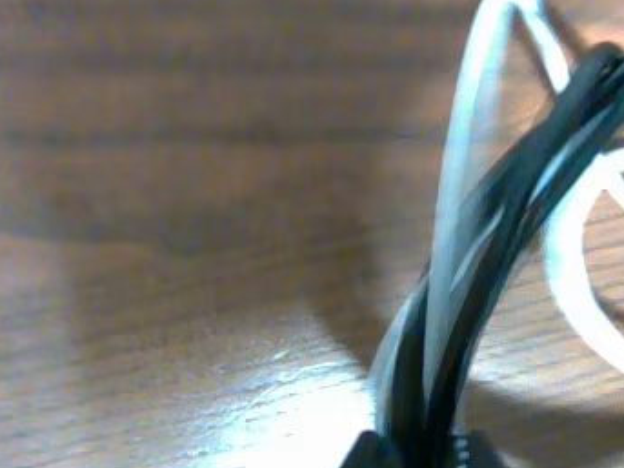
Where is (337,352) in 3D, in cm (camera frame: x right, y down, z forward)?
(0.6, 2.6, 13.0)

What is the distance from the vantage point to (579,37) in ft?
0.427

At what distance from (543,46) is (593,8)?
16 mm

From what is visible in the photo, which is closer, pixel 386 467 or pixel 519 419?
pixel 386 467

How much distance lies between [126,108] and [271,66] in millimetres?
29

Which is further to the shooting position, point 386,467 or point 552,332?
point 552,332

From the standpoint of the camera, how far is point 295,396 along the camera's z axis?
0.130 metres

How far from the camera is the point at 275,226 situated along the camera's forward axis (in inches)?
5.03

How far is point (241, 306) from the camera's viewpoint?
0.420 ft

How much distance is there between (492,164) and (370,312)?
43mm

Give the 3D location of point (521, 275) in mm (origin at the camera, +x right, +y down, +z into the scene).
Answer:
(49, 10, 131)

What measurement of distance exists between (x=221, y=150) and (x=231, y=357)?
4.3 centimetres

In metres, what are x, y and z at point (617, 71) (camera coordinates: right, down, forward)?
(0.070, -0.038, 0.128)

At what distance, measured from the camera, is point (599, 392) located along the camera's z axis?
0.443 feet

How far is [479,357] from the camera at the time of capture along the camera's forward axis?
132 millimetres

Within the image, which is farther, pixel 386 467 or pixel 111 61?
pixel 111 61

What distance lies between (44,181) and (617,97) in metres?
0.122

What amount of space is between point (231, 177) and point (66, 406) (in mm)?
56

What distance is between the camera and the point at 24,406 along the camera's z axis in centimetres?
12.6

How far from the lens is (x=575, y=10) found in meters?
0.130

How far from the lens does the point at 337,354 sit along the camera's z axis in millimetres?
130
